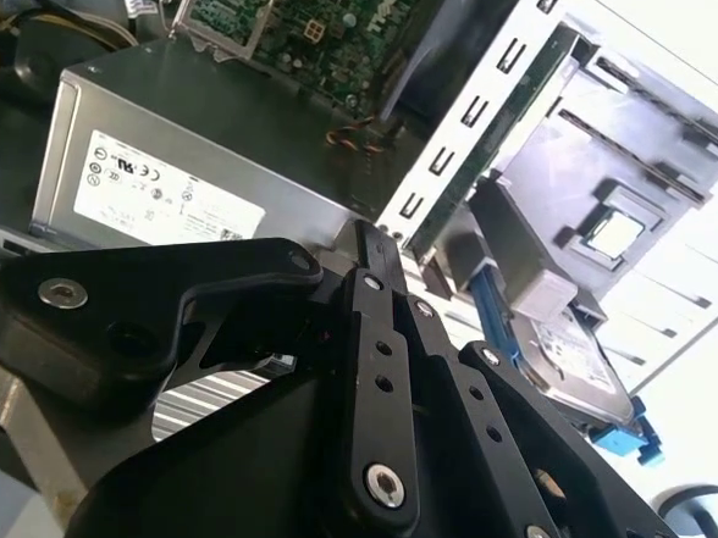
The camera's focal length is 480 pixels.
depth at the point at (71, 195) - 8.4 inches.
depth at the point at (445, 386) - 3.6 inches.
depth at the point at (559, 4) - 6.3 inches.
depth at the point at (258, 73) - 12.5 inches.
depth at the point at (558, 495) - 3.4 inches.
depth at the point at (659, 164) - 14.1 inches.
